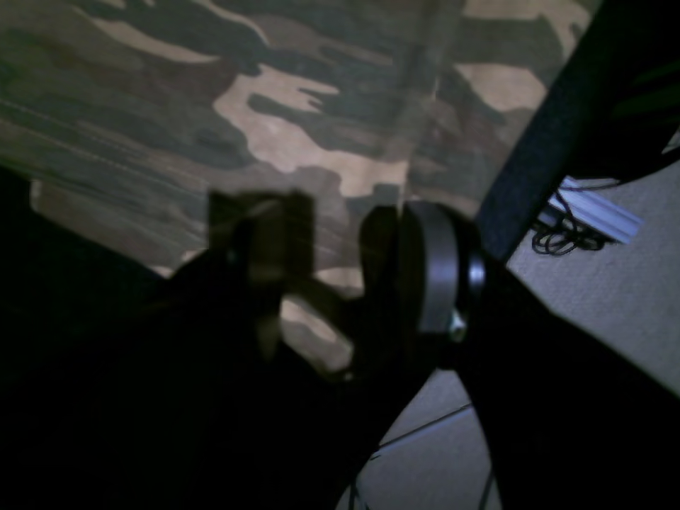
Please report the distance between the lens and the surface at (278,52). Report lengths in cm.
13.8
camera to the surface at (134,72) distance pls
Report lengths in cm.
14.2
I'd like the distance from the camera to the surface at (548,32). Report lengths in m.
0.128
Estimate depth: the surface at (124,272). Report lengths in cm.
15.8
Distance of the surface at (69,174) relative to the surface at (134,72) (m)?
0.047
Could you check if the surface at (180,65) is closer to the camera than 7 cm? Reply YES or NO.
NO.
